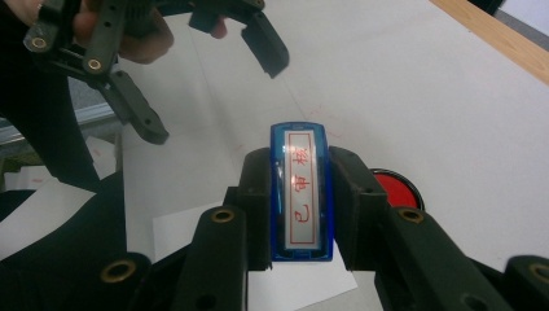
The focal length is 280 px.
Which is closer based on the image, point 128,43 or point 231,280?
point 231,280

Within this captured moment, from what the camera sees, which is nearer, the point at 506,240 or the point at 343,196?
the point at 343,196

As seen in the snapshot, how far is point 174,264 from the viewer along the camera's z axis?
0.07 meters

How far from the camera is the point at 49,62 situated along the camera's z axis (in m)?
0.14

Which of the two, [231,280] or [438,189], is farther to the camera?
[438,189]

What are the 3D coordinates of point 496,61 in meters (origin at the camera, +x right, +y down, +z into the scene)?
(0.297, -0.125, 0.373)

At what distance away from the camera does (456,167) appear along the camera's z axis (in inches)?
10.97

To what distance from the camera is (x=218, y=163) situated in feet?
0.94

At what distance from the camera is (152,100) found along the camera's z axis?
0.34 meters

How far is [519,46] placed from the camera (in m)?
0.42

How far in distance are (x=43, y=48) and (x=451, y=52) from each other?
44.4 centimetres

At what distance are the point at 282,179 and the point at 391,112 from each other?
10.87 inches

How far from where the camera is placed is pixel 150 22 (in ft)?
0.66

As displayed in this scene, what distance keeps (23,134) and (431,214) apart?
0.52 meters

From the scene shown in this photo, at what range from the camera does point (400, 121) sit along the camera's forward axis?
1.035 feet

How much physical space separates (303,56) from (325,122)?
122 mm

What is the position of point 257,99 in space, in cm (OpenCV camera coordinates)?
(-2.0, -6.7, 33.9)

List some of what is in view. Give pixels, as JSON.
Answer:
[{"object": "blue see-through stamp", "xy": [301, 195]}]
